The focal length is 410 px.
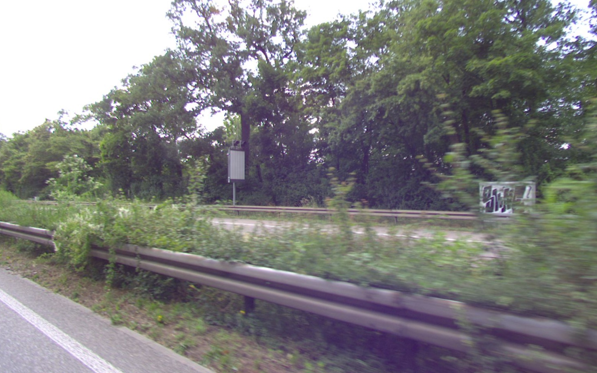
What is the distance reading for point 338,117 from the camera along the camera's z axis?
70.2 ft

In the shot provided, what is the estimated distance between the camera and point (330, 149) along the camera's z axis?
83.8 feet

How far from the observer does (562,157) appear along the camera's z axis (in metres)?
17.0

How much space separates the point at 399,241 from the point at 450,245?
5.52 ft

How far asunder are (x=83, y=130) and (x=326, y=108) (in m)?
48.5

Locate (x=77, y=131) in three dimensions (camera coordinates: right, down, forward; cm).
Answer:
(-3119, -765, 5924)

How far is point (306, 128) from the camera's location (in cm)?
3267

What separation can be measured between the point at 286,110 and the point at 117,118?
2227 centimetres

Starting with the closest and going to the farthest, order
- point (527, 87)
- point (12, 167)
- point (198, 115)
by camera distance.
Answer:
point (527, 87) < point (198, 115) < point (12, 167)

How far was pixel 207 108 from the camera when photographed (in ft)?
113

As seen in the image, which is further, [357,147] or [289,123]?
[289,123]

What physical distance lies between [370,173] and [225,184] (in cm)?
1421

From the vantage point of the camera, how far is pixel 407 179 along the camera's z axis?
21155mm

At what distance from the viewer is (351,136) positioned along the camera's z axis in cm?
1968

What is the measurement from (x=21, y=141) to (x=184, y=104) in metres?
61.2

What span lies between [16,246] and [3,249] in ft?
2.26

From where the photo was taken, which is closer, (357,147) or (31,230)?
(31,230)

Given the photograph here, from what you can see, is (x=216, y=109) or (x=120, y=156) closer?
(x=216, y=109)

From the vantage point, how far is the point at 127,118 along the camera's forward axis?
124ft

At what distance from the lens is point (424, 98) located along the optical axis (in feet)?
55.1

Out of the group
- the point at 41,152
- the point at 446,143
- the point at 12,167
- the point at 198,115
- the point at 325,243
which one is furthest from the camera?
the point at 12,167

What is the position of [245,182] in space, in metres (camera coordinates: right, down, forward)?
(-3.99, -0.32, 30.97)

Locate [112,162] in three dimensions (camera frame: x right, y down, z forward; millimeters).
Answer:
(-20951, -2625, 47067)
